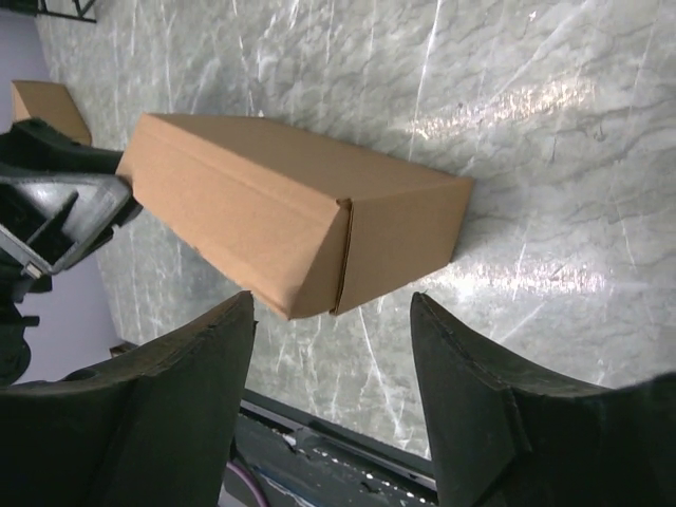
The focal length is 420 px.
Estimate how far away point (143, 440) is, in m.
0.068
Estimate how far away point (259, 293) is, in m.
0.167
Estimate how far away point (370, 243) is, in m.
0.168
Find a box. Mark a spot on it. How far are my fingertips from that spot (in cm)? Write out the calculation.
Where the fingertips would meet: at (331, 302), depth ≈ 14.9 cm
Box: at (313, 221), depth ≈ 15.5 cm
Forward = object depth − fingertip depth = 15.5 − 14.9 = 0.6 cm
Right of the fingertips ≈ -0.7 cm
Down from the fingertips ≈ -3.0 cm
Straight-line distance = √(forward² + right² + down²) = √(0.6² + (-0.7)² + (-3.0)²) = 3.1 cm
